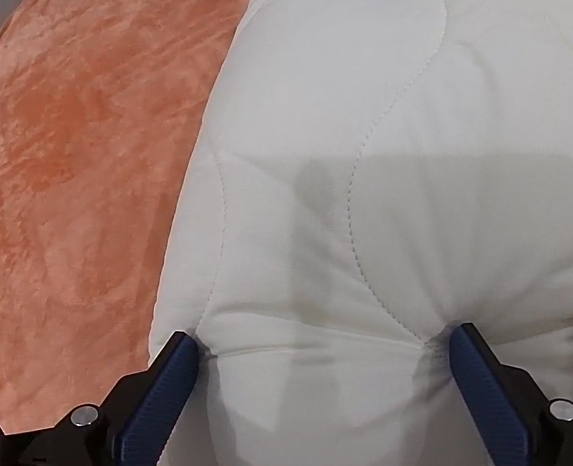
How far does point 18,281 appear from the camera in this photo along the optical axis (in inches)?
8.19

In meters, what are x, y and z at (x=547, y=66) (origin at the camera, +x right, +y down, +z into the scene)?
(0.078, -0.051, 0.092)

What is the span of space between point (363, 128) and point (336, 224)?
0.028m

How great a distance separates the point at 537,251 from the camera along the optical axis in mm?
90

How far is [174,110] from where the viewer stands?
0.822ft

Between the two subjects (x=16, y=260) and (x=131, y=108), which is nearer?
(x=16, y=260)

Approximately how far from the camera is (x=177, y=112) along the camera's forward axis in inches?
9.83

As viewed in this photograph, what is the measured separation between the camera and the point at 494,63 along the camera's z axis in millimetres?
98

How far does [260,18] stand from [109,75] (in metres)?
0.201

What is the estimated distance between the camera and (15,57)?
346 mm

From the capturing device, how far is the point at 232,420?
10.4cm

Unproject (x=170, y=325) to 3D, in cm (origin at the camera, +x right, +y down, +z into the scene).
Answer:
(-3.8, 3.0, 12.3)

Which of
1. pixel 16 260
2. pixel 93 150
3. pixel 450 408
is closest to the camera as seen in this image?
pixel 450 408

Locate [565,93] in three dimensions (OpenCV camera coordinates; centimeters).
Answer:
(8.1, -4.1, 8.9)

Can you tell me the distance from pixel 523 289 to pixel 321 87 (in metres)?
0.083

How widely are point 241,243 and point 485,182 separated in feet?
0.232

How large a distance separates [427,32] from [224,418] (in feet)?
0.436

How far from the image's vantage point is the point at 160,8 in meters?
0.322

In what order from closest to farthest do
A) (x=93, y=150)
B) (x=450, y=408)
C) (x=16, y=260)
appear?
1. (x=450, y=408)
2. (x=16, y=260)
3. (x=93, y=150)

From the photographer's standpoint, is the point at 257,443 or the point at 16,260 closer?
the point at 257,443

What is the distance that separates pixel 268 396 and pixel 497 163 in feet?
0.295

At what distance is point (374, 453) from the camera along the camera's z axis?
3.63 inches

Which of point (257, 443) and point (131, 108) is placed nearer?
point (257, 443)
